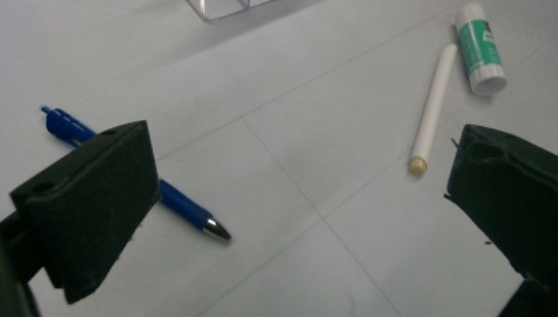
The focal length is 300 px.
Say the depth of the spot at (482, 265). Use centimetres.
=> 18.7 cm
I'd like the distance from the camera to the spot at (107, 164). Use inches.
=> 2.7 in
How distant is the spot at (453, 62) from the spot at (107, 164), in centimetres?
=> 30.6 cm
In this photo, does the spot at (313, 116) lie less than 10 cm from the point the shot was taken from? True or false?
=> false
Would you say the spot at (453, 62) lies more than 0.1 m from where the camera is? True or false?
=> true
